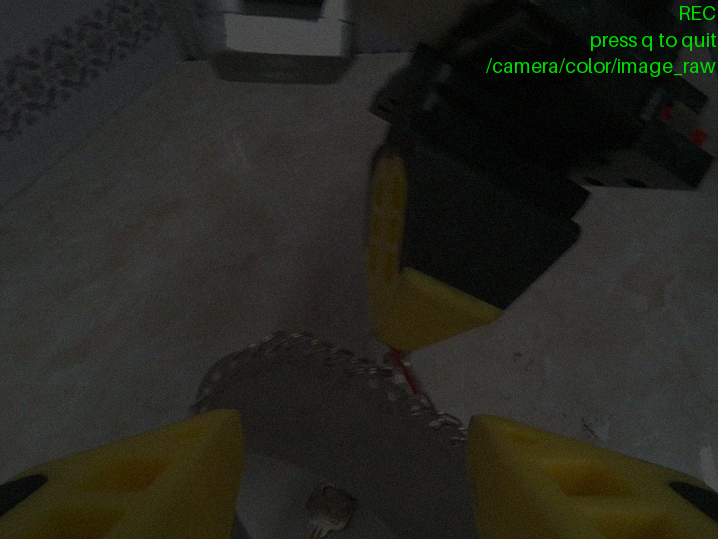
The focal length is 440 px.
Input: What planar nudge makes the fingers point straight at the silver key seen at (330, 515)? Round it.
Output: 1 cm to the left, 14 cm down
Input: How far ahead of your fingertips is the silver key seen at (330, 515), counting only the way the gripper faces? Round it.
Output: 8 cm
